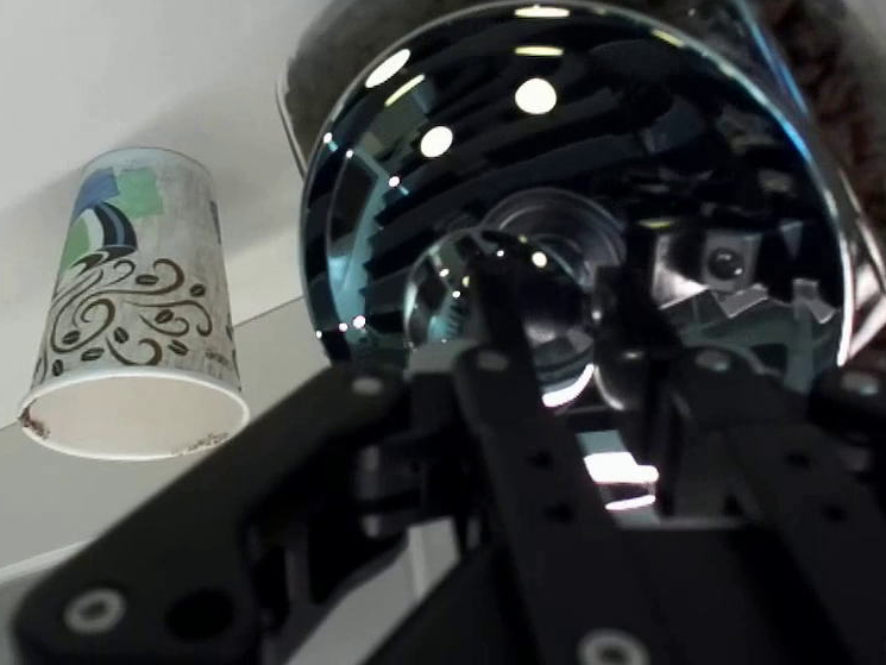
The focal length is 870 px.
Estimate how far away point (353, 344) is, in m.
0.217
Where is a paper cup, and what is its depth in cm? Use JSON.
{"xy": [132, 399], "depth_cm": 36.9}
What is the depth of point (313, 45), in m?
0.261
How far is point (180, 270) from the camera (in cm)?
34.6
